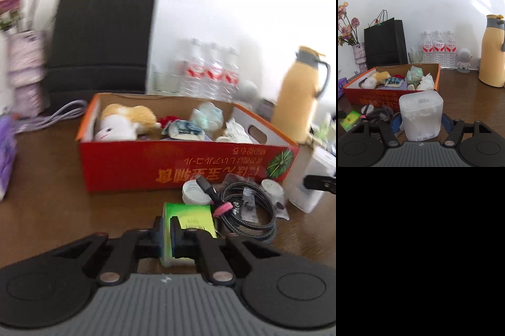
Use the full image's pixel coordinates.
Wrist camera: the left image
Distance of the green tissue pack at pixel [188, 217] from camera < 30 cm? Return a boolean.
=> True
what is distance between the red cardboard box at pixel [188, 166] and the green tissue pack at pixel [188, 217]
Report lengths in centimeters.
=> Approx. 8 cm
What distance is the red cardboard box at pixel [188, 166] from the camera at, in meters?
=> Approx. 0.23 m
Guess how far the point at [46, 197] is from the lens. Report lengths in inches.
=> Approx. 8 in
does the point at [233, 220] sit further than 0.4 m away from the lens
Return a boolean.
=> False
